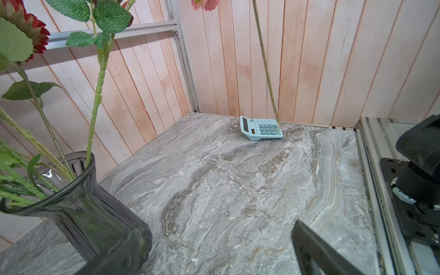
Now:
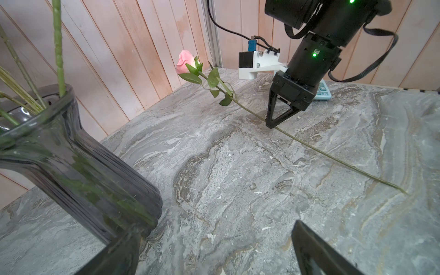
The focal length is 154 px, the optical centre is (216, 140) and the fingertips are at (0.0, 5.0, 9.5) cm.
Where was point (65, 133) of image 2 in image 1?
[89, 187]
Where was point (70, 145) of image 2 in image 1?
[90, 195]
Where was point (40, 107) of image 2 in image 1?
[65, 168]
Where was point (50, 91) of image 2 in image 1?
[73, 157]
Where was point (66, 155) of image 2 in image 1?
[88, 203]
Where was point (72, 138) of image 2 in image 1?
[92, 190]
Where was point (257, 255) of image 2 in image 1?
[231, 269]
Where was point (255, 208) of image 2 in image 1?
[229, 231]
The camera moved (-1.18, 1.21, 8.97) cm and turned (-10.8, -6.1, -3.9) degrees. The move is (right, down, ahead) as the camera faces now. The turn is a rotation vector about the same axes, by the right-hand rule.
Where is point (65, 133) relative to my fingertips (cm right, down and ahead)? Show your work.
Match in image 1: (89, 187)
Lens distortion: small
With the camera's turn undone = (89, 187) rotated by (10.8, 6.1, 3.9) degrees = (116, 147)
Disparity in x = 116 - 65 = 51 px
Pixels from centre = 116 - 216 = -100 px
Depth = (focal length * move right - pixels from centre * move ahead) / disparity = (154 * (-1.18) - (-100) * 8.97) / 51 = (-181.72 - (-897)) / 51 = 715.28 / 51 = 14.0 cm
Right of the camera = (x - centre x) * depth / focal length = (65 - 216) * 14.0 / 154 = -13.7 cm
Down from the camera = (y - centre y) * depth / focal length = (133 - 140) * 14.0 / 154 = -0.6 cm
From the fingertips = (right, down, depth) - fingertips = (-13.7, -0.6, 14.0) - (0.0, 5.0, 9.5) = (-13.7, -5.6, 4.5) cm
Would the fingertips close on that exact spot? no
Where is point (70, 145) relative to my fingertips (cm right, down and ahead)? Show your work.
Match in image 1: (90, 195)
Lens distortion: small
With the camera's turn undone = (90, 195) rotated by (10.8, 6.1, 3.9) degrees = (117, 154)
Disparity in x = 117 - 70 = 47 px
Pixels from centre = 117 - 216 = -99 px
Depth = (focal length * move right - pixels from centre * move ahead) / disparity = (154 * (-1.18) - (-99) * 8.97) / 47 = (-181.72 - (-888.03)) / 47 = 706.31 / 47 = 15.0 cm
Right of the camera = (x - centre x) * depth / focal length = (70 - 216) * 15.0 / 154 = -14.2 cm
Down from the camera = (y - centre y) * depth / focal length = (145 - 140) * 15.0 / 154 = 0.5 cm
From the fingertips = (right, down, depth) - fingertips = (-14.2, 0.5, 15.0) - (0.0, 5.0, 9.5) = (-14.2, -4.5, 5.5) cm
Would the fingertips close on that exact spot? no
